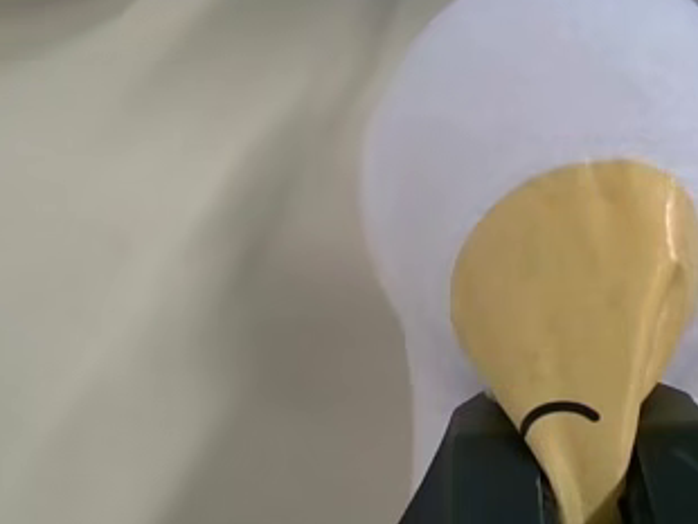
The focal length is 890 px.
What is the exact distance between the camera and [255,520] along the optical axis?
122mm

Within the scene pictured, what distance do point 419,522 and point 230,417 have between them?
0.069 metres

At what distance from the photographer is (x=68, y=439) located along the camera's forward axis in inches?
5.16

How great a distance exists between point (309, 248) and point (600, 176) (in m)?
0.076

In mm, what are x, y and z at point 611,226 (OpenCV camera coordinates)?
(23, -3, 76)

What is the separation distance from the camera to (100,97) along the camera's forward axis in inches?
6.78

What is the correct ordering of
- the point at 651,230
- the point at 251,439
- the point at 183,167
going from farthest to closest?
the point at 183,167
the point at 251,439
the point at 651,230

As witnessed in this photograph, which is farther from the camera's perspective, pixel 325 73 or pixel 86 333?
pixel 325 73

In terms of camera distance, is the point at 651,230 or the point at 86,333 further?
the point at 86,333

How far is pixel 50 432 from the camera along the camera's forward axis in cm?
13.2

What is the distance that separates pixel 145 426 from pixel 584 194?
0.079 meters

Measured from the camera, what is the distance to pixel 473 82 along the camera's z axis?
9.5cm

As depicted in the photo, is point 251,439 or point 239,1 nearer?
point 251,439

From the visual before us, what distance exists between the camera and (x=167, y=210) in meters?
0.156

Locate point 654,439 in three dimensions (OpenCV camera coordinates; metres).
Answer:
(0.026, 0.015, 0.071)

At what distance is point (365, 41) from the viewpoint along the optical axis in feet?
0.591

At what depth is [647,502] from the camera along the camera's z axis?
6.4 centimetres

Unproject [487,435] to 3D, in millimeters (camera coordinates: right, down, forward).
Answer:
(12, 15, 74)

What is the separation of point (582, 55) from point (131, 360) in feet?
0.269

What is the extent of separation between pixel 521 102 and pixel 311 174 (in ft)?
0.239

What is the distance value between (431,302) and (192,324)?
60mm

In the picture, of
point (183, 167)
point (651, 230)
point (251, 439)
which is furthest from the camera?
point (183, 167)

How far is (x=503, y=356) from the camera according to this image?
7.5cm
